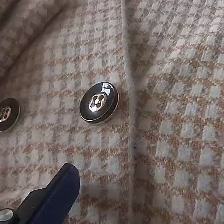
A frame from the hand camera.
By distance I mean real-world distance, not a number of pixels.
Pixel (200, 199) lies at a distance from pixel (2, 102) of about 6 in.
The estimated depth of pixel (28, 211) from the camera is 3 in.
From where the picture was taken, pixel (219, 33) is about 6 in away.
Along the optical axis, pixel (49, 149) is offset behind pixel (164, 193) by 1 in.
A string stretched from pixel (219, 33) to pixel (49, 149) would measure 6 in.
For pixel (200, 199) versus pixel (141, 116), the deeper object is pixel (141, 116).
